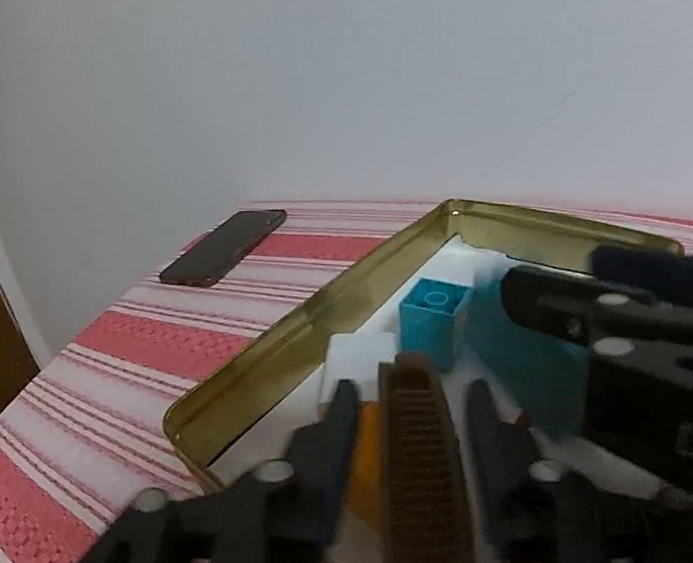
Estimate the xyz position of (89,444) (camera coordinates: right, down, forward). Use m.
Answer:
(-0.169, 0.100, 0.220)

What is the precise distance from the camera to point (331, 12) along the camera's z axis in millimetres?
424

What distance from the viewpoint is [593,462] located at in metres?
0.15

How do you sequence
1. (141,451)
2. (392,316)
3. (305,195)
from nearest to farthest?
(141,451)
(392,316)
(305,195)

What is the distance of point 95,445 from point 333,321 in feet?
0.58

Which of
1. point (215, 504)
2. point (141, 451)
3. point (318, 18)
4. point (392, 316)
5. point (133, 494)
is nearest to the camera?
point (215, 504)

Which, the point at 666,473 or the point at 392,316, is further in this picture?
the point at 392,316

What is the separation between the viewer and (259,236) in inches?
17.54

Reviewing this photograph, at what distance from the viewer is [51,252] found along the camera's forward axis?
904 mm

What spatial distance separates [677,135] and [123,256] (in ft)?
3.08

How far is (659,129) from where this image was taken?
1.154 feet

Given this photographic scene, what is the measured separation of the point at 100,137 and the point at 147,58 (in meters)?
0.20

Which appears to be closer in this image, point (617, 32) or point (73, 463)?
point (73, 463)

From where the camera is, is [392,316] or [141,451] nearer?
[141,451]

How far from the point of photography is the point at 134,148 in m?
0.63

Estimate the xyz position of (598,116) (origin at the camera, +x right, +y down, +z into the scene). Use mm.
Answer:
(268, -184, 376)

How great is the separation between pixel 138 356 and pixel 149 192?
464 millimetres

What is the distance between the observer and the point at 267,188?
0.58 metres

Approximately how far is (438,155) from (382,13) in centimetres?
18.3

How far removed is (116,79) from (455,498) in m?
0.75

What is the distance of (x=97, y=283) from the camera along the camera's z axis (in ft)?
2.88

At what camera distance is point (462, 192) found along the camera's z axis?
485 millimetres

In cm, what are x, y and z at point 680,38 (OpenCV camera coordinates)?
(34.2, -26.9, 28.8)
